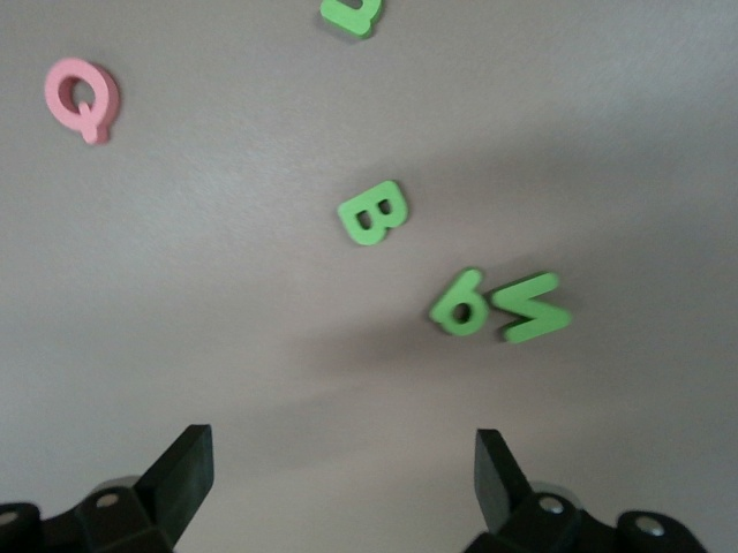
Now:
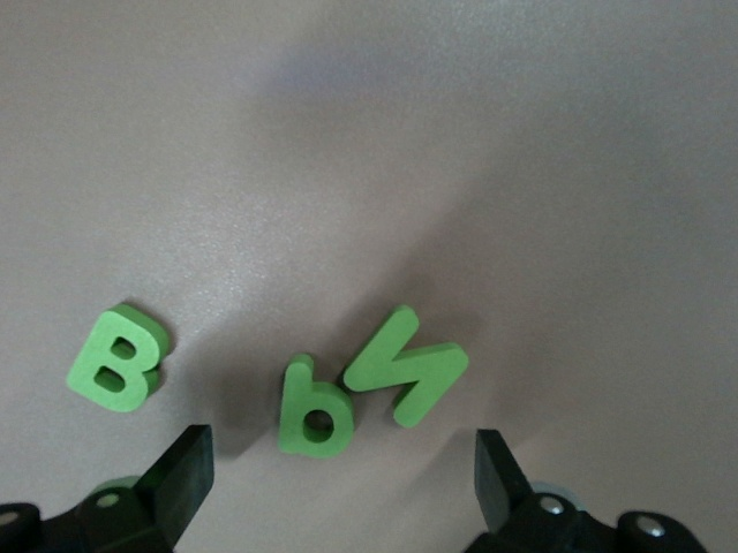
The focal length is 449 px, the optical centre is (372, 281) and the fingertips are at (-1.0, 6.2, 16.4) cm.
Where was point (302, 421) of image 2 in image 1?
[454, 305]
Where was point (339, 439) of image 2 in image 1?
[468, 328]
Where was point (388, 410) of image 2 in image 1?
[500, 328]
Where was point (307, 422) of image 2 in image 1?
[456, 308]
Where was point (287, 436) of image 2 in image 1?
[441, 308]
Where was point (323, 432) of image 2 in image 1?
[460, 320]
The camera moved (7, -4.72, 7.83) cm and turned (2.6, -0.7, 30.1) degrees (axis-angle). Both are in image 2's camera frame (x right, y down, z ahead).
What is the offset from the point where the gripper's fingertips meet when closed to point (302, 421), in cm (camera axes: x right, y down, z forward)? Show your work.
Match in image 1: (454, 305)
Lens distortion: small
Without the rotation = (454, 305) rotated by (-2.6, 0.7, -30.1) degrees = (466, 279)
Shift in x = 466 - 302 = 164 px
Pixels from centre = 466 - 372 = 94 px
Depth = (focal length * move right - pixels from centre * move ahead) / shift = (449 * 7 - 94 * 7.83) / 164 = (3143 - 736.02) / 164 = 2406.98 / 164 = 14.7 cm
Right of the camera = (x - centre x) * depth / focal length = (302 - 372) * 14.7 / 449 = -2.3 cm
Down from the camera = (y - centre y) * depth / focal length = (421 - 281) * 14.7 / 449 = 4.6 cm
From the fingertips = (right, down, depth) - fingertips = (-2.3, 4.6, 14.7) - (-1.0, 6.2, 16.4) = (-1.3, -1.6, -1.7) cm
Between the fingers? no
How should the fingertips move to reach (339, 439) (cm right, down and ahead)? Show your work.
Match in image 1: (468, 328)
Lens distortion: small
Without the rotation = (468, 328) rotated by (-2.6, 0.7, -30.1) degrees = (490, 292)
Shift in x = 490 - 339 = 151 px
Pixels from centre = 490 - 372 = 118 px
Depth = (focal length * move right - pixels from centre * move ahead) / shift = (449 * 7 - 118 * 7.83) / 151 = (3143 - 923.94) / 151 = 2219.06 / 151 = 14.7 cm
Right of the camera = (x - centre x) * depth / focal length = (339 - 372) * 14.7 / 449 = -1.1 cm
Down from the camera = (y - centre y) * depth / focal length = (439 - 281) * 14.7 / 449 = 5.2 cm
From the fingertips = (right, down, depth) - fingertips = (-1.1, 5.2, 14.7) - (-1.0, 6.2, 16.4) = (-0.1, -1.0, -1.7) cm
Between the fingers? maybe
